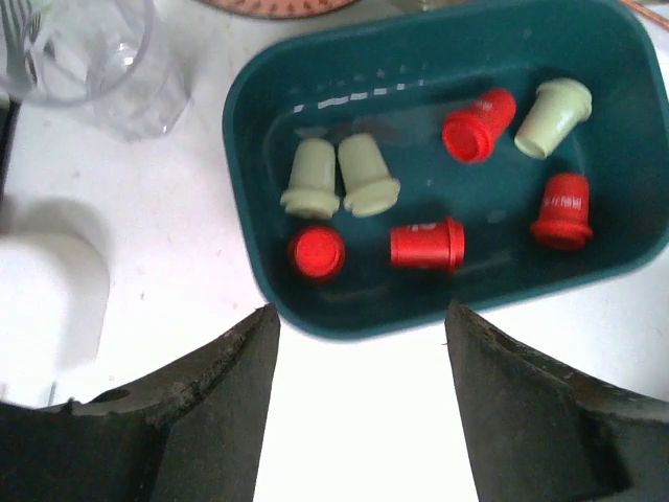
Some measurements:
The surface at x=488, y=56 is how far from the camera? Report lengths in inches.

approximately 10.6 in

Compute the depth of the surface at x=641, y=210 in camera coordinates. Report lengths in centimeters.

approximately 24.4 cm

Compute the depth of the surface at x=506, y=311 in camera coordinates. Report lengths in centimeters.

approximately 28.5 cm

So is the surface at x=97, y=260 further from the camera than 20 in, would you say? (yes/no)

no

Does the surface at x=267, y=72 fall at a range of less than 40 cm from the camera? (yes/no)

yes

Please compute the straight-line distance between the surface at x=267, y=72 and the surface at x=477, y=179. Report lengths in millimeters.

approximately 155 mm

